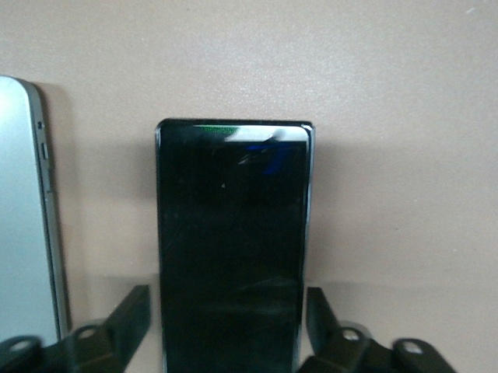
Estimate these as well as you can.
the phone at [234, 176] offset from fingertips: right by 0.3 cm / up by 6.8 cm / back by 2.3 cm
